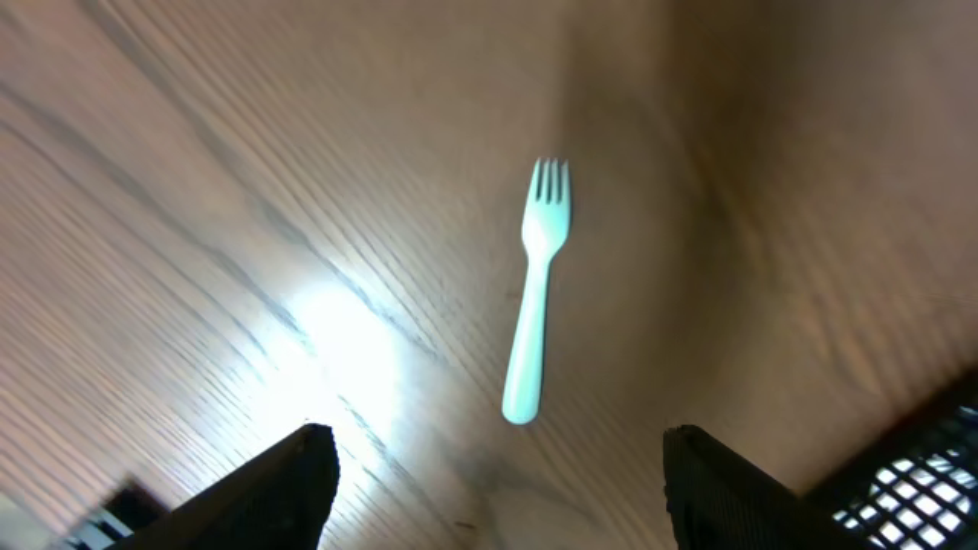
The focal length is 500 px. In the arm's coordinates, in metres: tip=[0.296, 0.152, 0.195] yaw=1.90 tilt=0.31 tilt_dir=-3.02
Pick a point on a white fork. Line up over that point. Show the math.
White fork: pixel (547, 200)
Where the gripper would land: (469, 279)
Error right in the image ~ 0.044 m
Error up in the image ~ 0.047 m
Image right, in the arm's axes = (cos(yaw), sin(yaw)) = (cos(1.90), sin(1.90)) = (-0.323, 0.946)
Image up, in the arm's axes = (-sin(yaw), cos(yaw)) = (-0.946, -0.323)
Move = error right * image right + error up * image up = 0.044 * (-0.323, 0.946) + 0.047 * (-0.946, -0.323) = (-0.059, 0.026) m
Goal = tip + move = (0.296, 0.152) + (-0.059, 0.026) = (0.237, 0.178) m
Length of the move = sqrt((-0.059)**2 + 0.026**2) = 0.064 m
Lined up already (within 0.02 m)? 0.064 >= 0.02, so no
